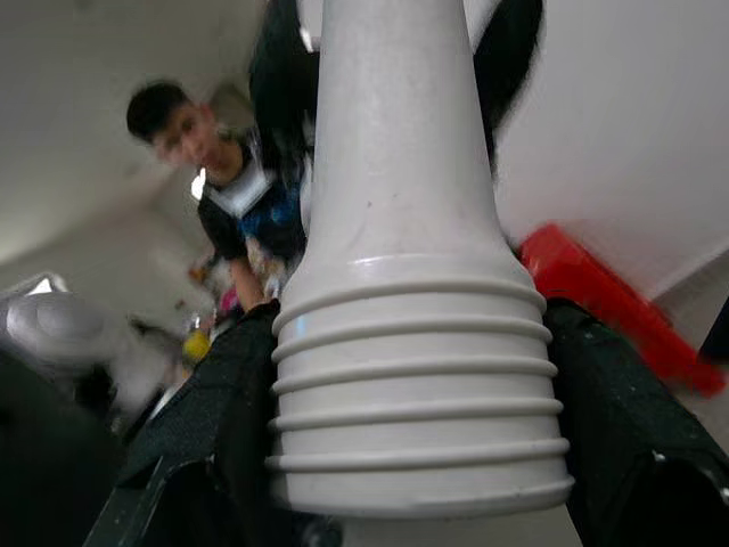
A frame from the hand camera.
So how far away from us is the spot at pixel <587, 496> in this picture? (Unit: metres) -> 0.068 m
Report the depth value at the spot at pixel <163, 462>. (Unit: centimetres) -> 5.8 cm
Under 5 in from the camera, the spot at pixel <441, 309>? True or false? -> true
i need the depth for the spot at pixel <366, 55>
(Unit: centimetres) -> 8.9 cm
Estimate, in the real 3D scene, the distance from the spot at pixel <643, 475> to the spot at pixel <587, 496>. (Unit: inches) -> 0.5 in
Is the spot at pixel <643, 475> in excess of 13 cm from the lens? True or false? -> false
